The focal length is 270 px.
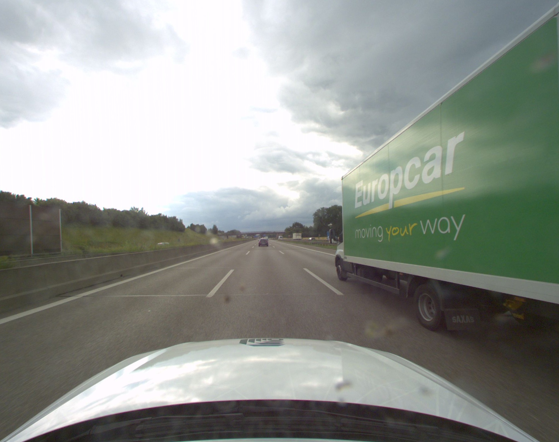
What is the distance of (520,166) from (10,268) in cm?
951

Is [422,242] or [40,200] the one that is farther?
[40,200]

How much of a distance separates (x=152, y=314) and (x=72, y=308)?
2.06 metres

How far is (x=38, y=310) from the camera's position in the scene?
544 centimetres

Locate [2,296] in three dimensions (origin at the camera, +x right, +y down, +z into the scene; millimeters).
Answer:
(-6147, 1661, 5375)

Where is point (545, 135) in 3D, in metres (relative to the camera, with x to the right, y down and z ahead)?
(2.30, -0.73, 2.60)

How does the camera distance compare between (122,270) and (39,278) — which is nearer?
(39,278)

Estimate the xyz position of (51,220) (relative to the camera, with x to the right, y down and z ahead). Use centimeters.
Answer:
(-3381, -9, 3716)

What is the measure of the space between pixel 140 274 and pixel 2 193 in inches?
1998

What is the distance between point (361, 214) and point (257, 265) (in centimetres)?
882

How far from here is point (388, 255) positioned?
5458 millimetres

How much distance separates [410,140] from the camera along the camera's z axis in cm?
471

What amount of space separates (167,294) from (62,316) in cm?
244

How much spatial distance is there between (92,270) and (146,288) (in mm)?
2479

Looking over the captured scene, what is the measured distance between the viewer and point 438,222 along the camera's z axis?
13.0 ft

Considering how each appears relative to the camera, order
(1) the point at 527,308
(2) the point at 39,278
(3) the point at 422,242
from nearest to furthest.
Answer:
(1) the point at 527,308 → (3) the point at 422,242 → (2) the point at 39,278

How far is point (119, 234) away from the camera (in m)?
68.1

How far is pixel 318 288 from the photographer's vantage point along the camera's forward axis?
795 centimetres

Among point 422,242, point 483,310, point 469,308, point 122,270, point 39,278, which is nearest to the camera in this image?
point 483,310

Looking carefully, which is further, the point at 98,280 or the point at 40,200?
the point at 40,200

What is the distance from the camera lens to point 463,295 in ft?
13.0

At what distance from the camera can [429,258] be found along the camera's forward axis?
4142 mm

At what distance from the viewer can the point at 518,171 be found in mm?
2842
